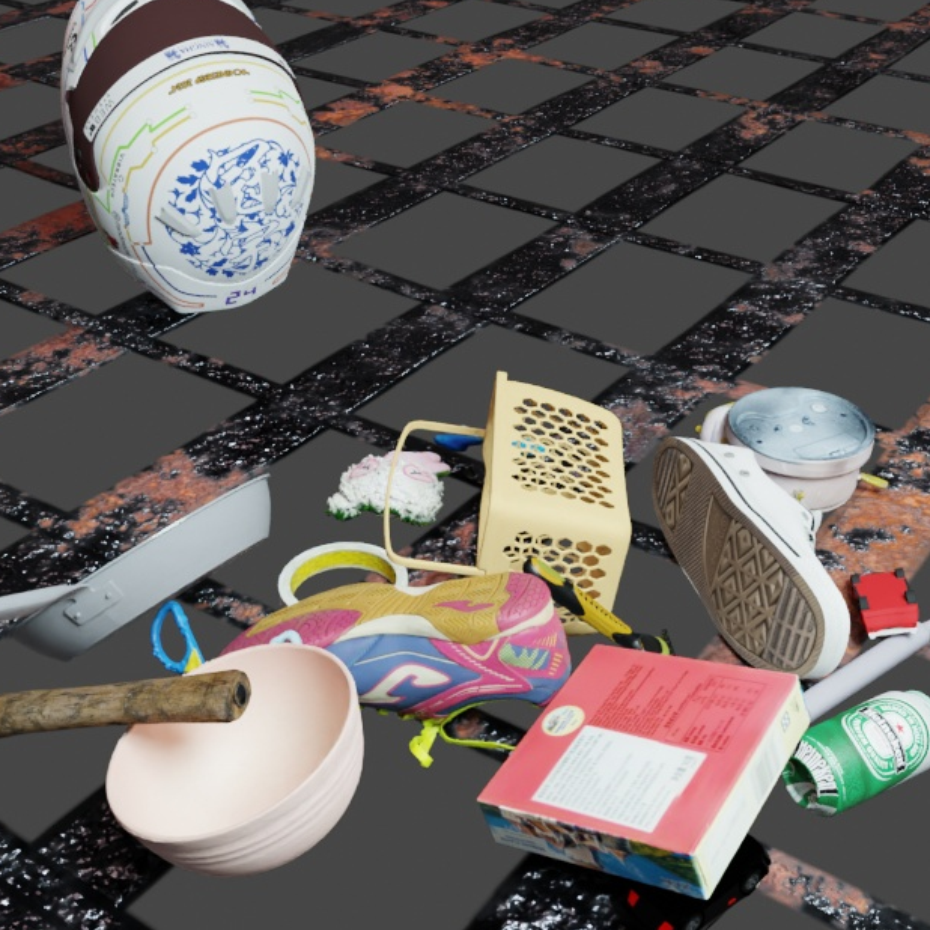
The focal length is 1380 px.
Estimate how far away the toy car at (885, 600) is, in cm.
98.1
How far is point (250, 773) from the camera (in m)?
0.762
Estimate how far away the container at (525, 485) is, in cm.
99.6
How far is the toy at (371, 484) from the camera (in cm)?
111.2
